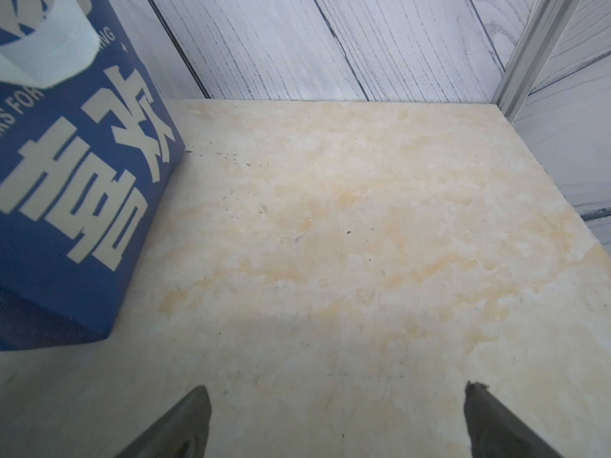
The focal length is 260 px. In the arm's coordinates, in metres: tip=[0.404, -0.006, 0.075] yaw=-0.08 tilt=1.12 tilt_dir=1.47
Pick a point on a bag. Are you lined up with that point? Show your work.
Bag: at (80, 145)
Spot straight below the gripper: (335, 413)
Error right in the picture ≈ -0.150 m
Error up in the picture ≈ 0.110 m
Picture right, in the arm's axes = (cos(yaw), sin(yaw)) = (cos(-0.08), sin(-0.08)) = (0.997, -0.080)
Picture up, in the arm's axes = (-sin(yaw), cos(yaw)) = (0.080, 0.997)
Move = error right * picture right + error up * picture up = -0.150 * (0.997, -0.080) + 0.110 * (0.080, 0.997) = (-0.141, 0.122) m
Target = tip + move = (0.404, -0.006) + (-0.141, 0.122) = (0.263, 0.116) m
Distance to move = sqrt((-0.141)^2 + 0.122^2) = 0.186 m
Lined up (within 0.02 m)? 0.186 >= 0.02, so no
